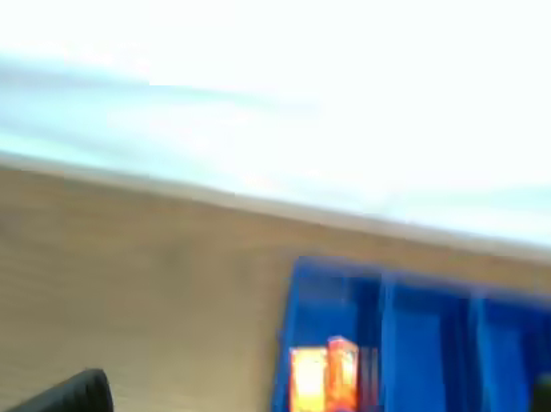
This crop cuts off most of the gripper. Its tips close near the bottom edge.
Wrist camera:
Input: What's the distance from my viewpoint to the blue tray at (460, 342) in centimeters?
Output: 45.3
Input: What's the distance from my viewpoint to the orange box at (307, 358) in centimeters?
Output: 44.2
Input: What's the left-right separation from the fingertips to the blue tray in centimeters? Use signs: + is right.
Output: +13.9
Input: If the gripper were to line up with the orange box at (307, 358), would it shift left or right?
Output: left
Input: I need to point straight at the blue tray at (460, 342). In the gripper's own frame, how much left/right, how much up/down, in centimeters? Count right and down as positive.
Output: +13.9, +22.3
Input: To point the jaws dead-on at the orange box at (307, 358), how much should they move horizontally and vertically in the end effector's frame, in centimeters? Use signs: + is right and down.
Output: -2.1, +23.0
